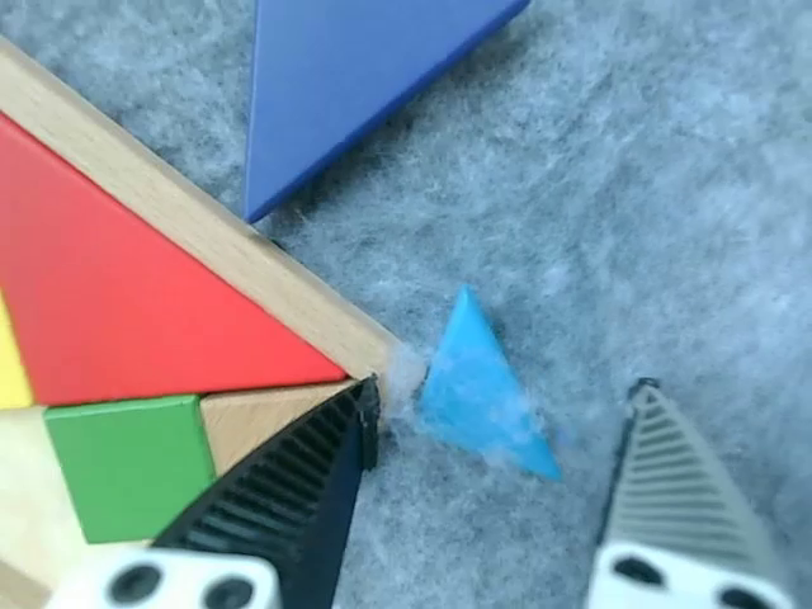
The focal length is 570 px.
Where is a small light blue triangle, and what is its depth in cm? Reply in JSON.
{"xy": [478, 379], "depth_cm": 11.8}
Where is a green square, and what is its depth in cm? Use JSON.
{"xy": [126, 463], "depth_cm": 12.7}
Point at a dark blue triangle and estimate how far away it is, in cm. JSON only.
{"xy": [355, 76], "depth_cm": 10.2}
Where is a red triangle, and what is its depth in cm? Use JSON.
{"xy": [140, 291], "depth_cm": 11.6}
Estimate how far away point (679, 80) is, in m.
0.108
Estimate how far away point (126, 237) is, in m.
0.113
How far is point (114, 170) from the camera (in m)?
0.110
